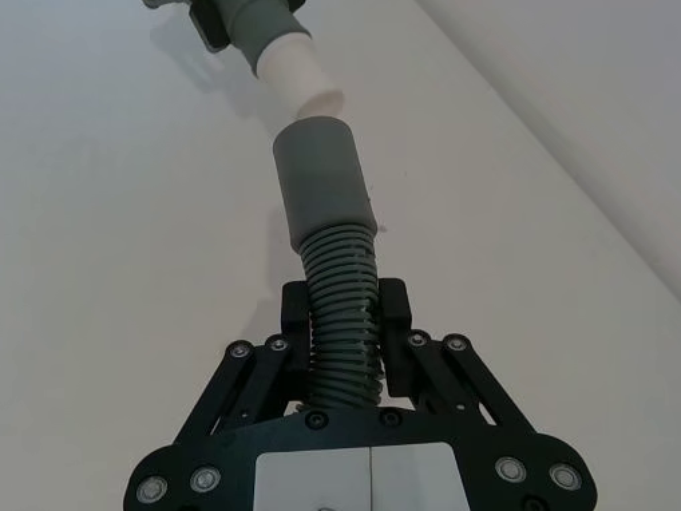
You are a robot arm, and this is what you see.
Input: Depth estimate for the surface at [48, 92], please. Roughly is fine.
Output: 0.29 m
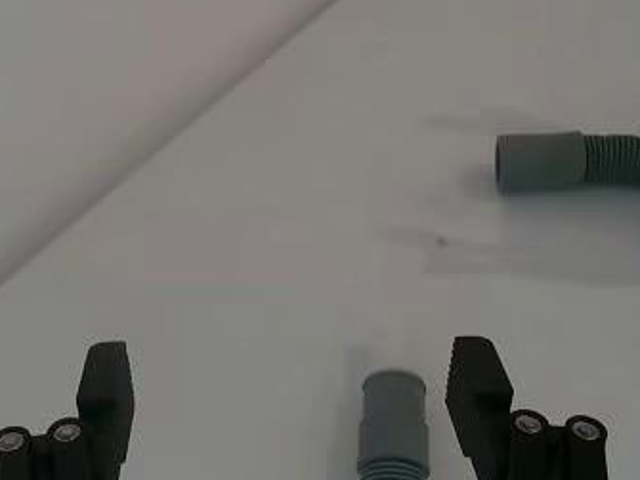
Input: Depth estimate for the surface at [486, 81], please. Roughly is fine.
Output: 0.43 m
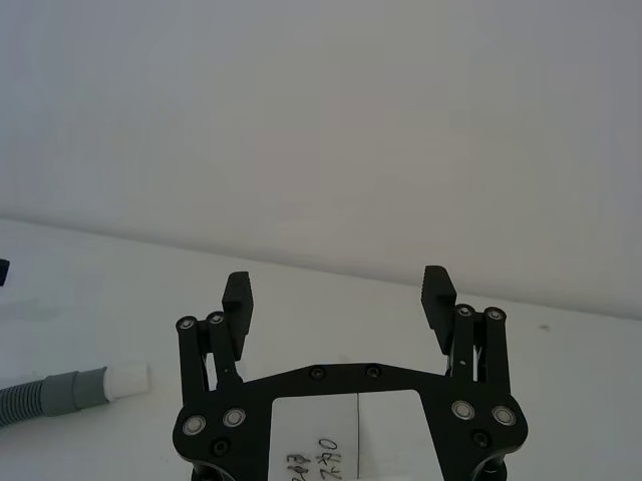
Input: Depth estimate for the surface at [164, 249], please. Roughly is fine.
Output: 0.48 m
